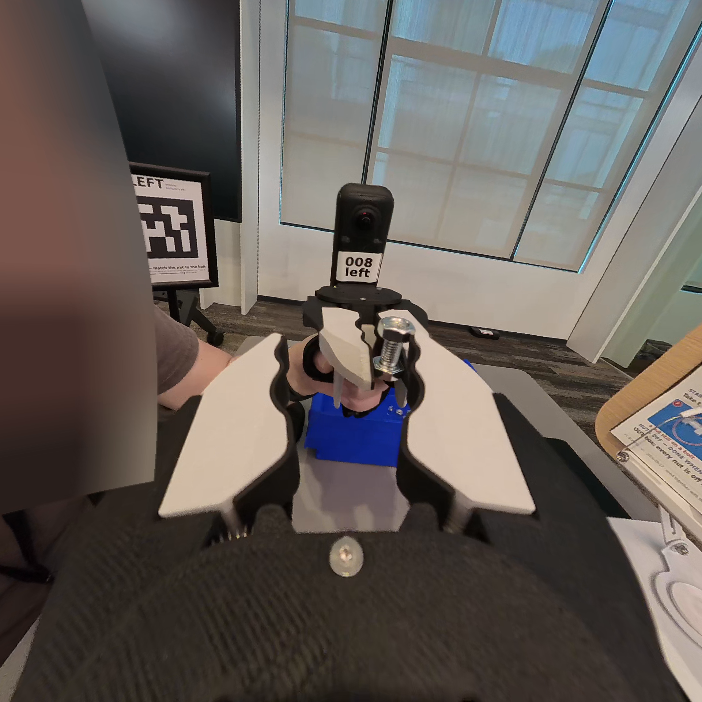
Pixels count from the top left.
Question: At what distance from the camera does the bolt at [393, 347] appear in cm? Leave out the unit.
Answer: 15.1

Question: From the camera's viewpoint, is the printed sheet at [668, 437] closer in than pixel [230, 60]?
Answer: Yes

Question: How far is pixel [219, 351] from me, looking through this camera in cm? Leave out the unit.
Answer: 45.7

